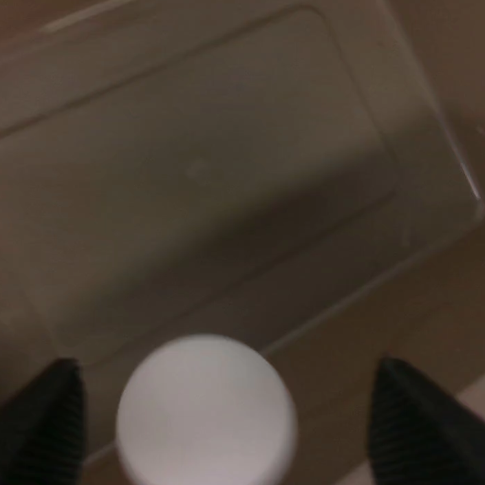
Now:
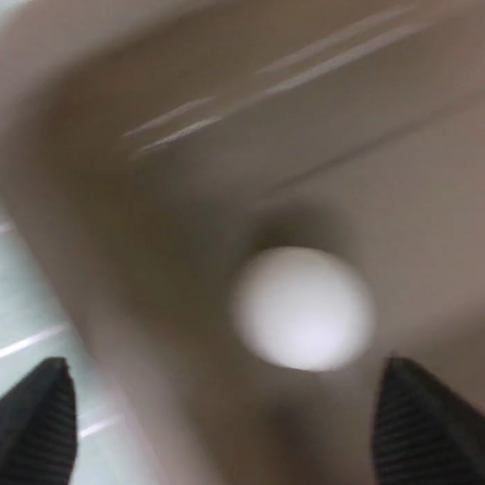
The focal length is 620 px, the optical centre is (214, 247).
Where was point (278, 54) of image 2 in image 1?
out of view
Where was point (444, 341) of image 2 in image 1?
[93, 297]
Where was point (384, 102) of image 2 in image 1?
[0, 97]
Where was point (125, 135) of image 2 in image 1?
out of view
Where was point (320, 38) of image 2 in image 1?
out of view
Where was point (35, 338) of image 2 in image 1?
out of view
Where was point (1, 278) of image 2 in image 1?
out of view
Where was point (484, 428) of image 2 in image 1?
on the gripper
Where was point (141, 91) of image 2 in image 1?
out of view
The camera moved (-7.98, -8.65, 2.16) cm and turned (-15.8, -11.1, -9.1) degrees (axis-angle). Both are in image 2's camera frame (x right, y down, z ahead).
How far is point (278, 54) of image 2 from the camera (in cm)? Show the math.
Same point in image 1: out of view, so can't triangulate
Depth ≈ 20.0 cm
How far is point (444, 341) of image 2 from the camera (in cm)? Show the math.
Same point in image 1: (93, 297)
Lens distortion: small
With the camera's turn undone = (93, 297) rotated by (15.8, 11.1, 9.1) degrees = (221, 115)
Disparity in y = 115 − 341 = -226 px
Pixels from centre = 115 − 247 = -132 px
Depth = (focal length × move down − pixels from centre × move ahead) ÷ disparity = (620 × (-8.65) − (-132) × 2.16) ÷ (-226) = (-5363 − (-285.12)) ÷ (-226) = -5077.88 ÷ (-226) = 22.5 cm
